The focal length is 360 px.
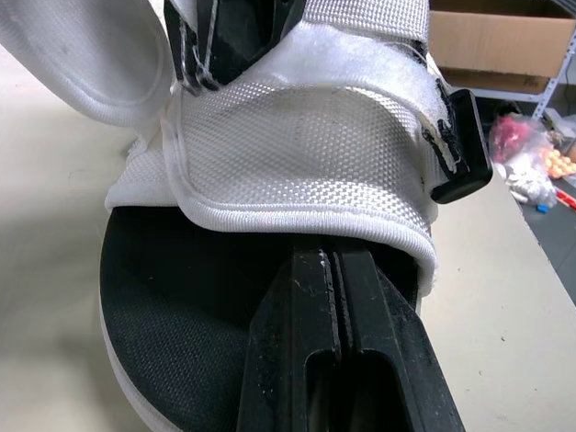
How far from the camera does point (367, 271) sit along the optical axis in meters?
0.07

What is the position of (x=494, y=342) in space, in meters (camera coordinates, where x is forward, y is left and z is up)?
(0.117, -0.067, -0.041)

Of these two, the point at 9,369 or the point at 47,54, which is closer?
the point at 47,54

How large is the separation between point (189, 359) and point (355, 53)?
84 millimetres

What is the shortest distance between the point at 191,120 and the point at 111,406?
8.2 cm

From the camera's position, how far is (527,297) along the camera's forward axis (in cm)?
12.8

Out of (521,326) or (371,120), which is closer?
(371,120)

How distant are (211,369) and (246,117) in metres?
0.06

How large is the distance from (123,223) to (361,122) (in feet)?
0.26

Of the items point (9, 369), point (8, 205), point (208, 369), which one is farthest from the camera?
point (8, 205)

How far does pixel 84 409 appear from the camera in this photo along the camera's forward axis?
0.10 meters

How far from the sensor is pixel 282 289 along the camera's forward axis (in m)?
0.07

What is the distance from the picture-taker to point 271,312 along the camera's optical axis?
6.5 cm

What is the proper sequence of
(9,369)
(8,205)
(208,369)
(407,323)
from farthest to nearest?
(8,205)
(9,369)
(208,369)
(407,323)

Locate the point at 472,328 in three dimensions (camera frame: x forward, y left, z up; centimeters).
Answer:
(12.0, -6.2, -3.8)

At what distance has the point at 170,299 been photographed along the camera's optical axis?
9.7cm

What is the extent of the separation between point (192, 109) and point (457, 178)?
6.9 centimetres

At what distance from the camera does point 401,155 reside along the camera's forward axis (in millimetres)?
88

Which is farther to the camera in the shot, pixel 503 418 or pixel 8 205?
pixel 8 205

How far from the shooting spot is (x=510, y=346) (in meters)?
0.12

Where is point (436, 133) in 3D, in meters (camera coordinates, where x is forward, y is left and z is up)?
(0.085, -0.035, 0.020)

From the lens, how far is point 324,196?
0.255ft

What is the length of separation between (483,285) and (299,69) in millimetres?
104
